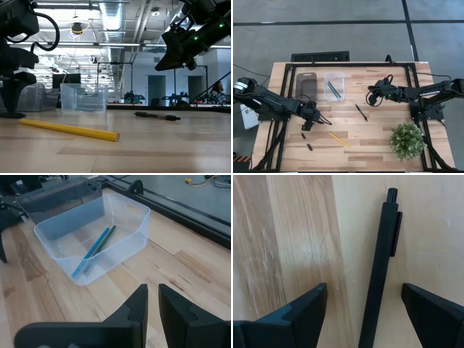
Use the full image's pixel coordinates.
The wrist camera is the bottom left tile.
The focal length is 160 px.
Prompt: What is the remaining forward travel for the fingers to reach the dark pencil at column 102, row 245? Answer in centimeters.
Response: 25.0 centimeters

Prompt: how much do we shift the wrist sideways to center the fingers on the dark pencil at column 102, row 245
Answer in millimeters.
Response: left by 92 millimeters

